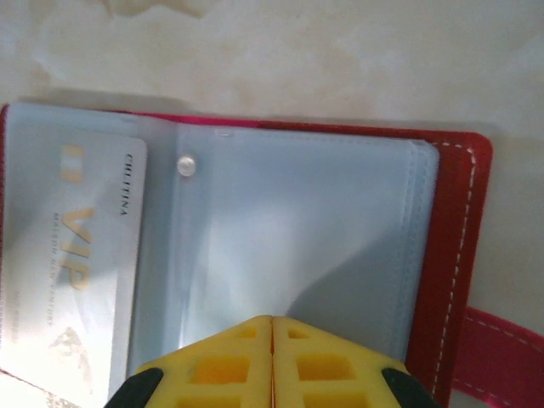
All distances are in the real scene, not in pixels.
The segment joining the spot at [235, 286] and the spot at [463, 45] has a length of 8.7 centimetres.
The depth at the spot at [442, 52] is 8.2 centimetres.
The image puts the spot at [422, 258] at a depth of 8.2 centimetres.
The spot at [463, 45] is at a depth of 8.0 centimetres.
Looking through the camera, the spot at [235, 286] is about 9.8 centimetres away.
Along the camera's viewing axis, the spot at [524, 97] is 7.7 centimetres out.
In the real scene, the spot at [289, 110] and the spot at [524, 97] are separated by 5.7 centimetres, point to point.
